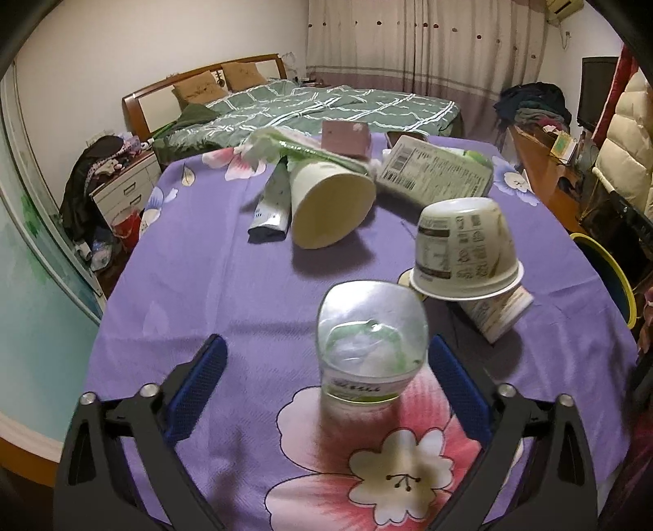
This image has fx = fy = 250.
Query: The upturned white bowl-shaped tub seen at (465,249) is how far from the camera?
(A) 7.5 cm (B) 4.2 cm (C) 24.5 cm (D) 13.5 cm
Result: (D) 13.5 cm
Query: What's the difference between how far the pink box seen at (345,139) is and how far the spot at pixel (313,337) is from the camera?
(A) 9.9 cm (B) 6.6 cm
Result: (B) 6.6 cm
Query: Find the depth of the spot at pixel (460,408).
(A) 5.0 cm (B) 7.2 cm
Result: (B) 7.2 cm
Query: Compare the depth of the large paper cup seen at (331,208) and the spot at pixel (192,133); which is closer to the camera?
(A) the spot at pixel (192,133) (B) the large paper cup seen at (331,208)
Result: (B) the large paper cup seen at (331,208)
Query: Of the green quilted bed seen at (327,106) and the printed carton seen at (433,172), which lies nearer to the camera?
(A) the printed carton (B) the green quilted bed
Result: (A) the printed carton
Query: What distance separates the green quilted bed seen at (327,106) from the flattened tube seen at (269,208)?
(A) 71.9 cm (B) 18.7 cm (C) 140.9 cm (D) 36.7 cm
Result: (C) 140.9 cm
